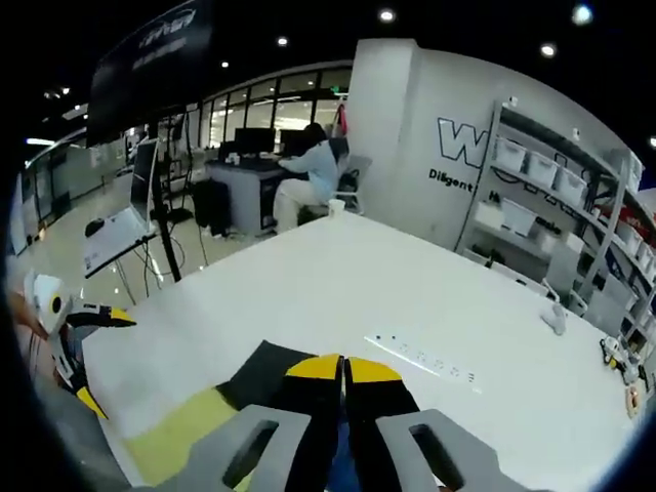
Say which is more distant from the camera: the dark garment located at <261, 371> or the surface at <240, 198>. surface at <240, 198>
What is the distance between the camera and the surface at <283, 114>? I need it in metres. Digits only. 3.36
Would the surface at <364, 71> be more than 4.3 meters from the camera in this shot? No.
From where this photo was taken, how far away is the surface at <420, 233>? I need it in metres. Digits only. 2.52
